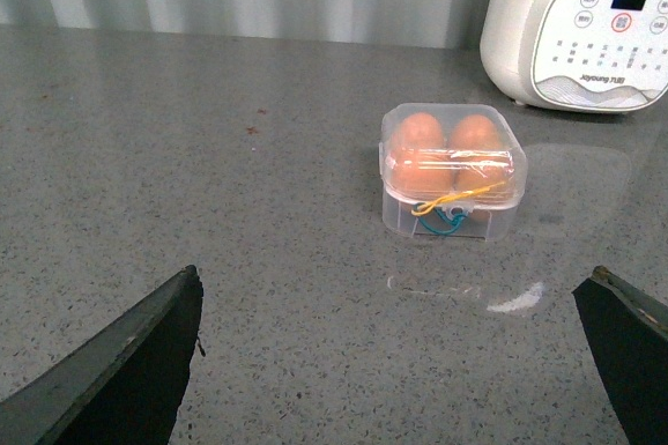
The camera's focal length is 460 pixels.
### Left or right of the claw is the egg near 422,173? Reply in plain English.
Hmm, right.

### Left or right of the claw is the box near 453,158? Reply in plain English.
Hmm, right.

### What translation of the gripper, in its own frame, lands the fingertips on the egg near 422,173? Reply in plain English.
Shift 4.1 centimeters right, 7.7 centimeters down and 19.3 centimeters forward.

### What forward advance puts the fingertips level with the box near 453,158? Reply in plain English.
About 19.6 centimeters along the axis.

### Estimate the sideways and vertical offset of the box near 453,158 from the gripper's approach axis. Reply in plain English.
Shift 6.1 centimeters right and 6.8 centimeters down.

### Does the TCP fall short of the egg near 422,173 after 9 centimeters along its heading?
yes

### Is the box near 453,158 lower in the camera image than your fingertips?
No.

